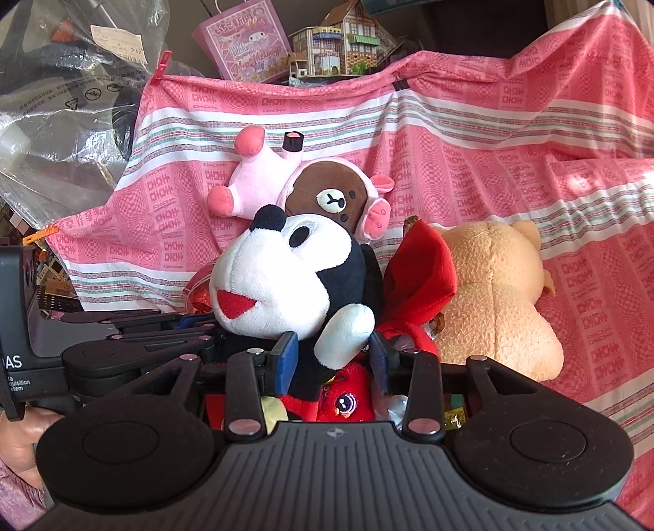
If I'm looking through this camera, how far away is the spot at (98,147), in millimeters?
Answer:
Its depth is about 321 millimeters.
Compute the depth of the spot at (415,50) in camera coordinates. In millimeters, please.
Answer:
I'd say 551 millimeters.
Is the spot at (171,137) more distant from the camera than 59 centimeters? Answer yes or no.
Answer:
no
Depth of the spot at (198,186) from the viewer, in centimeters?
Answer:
Looks like 38.5 centimeters.
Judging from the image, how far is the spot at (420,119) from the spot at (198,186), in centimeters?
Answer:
Looks like 35.6 centimeters.
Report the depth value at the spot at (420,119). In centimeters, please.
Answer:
Close to 44.2 centimeters.
